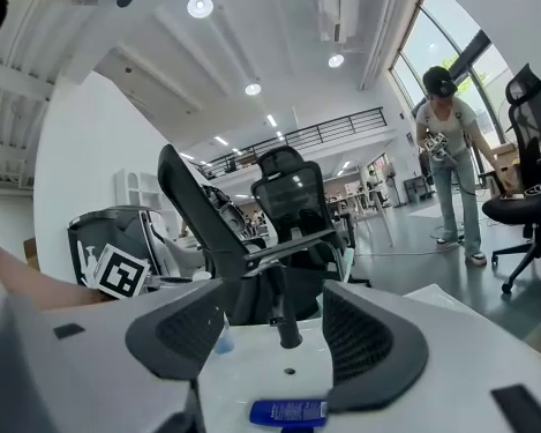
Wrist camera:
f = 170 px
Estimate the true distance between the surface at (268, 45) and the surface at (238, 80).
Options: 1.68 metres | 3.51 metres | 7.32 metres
1.68 metres
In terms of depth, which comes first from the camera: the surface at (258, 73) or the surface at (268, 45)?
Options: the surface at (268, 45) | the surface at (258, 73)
the surface at (268, 45)
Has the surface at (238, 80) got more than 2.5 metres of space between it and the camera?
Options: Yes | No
Yes
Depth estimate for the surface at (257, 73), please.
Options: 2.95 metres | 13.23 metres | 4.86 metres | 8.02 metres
4.86 metres
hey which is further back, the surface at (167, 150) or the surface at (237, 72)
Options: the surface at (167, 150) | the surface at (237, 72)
the surface at (237, 72)
